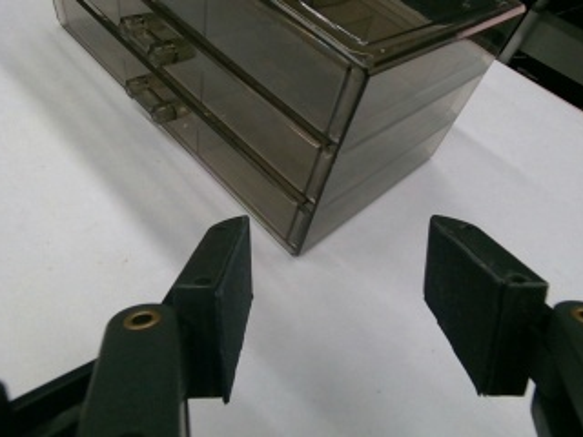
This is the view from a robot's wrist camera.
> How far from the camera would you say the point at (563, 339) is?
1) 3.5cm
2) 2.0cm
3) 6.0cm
3
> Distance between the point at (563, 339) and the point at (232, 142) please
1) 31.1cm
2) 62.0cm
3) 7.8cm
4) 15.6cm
4
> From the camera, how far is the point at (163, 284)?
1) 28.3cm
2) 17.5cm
2
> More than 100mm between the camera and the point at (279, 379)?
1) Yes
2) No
1
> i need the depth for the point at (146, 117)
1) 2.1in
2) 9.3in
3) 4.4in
2
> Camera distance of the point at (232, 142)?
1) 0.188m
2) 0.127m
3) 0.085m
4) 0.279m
1
